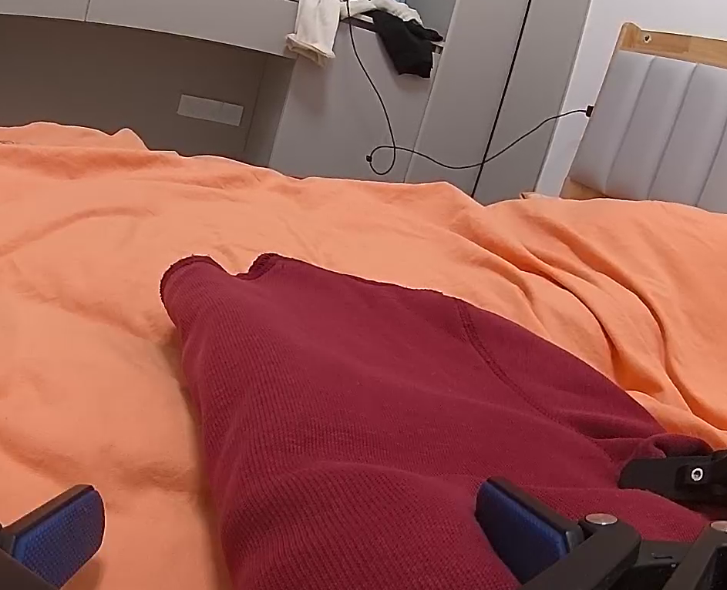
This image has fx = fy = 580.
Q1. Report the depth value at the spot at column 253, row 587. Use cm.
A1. 12.1 centimeters

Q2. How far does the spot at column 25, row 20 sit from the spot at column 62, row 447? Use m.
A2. 2.240 meters

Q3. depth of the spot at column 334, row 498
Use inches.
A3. 5.2 inches

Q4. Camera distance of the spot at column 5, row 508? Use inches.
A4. 5.2 inches

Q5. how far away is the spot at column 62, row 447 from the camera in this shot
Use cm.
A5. 16.3 centimeters

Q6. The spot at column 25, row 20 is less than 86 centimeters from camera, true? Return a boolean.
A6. false

